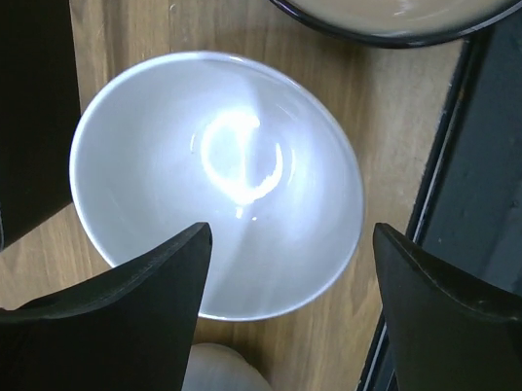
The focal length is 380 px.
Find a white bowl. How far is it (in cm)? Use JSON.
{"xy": [202, 136], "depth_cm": 19.4}
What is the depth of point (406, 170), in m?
0.20
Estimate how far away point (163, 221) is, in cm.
18.0
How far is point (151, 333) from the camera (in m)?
0.09
